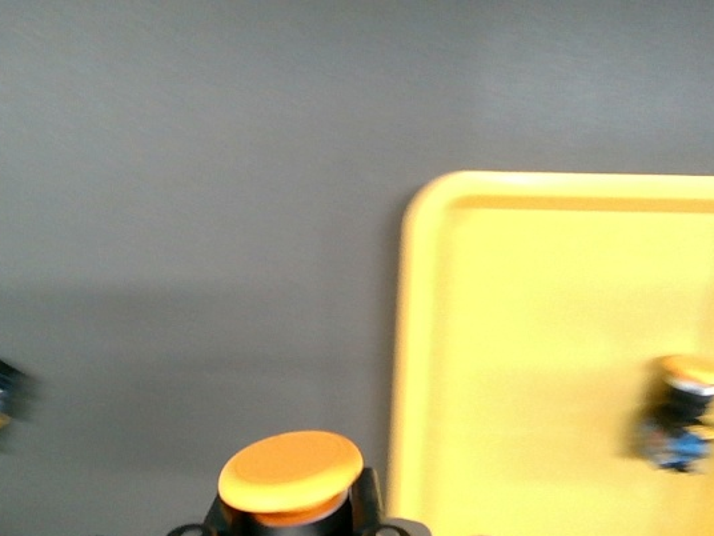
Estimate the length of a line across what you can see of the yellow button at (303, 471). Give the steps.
Physical size ≈ 3.8 cm
Opposite edges: (220, 476), (361, 469)
Apparent size = √((361 - 220)² + (476 - 469)²) = 141 px
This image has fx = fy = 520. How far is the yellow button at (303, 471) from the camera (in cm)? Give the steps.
Distance = focal length × physical size / apparent size = 520 × 3.8 / 141 = 14.0 cm
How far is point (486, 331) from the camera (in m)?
0.366
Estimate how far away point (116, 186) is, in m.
0.352
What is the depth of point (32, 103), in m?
0.340
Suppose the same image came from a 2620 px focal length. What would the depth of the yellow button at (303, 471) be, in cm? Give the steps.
Distance = focal length × physical size / apparent size = 2620 × 3.8 / 141 = 70.6 cm
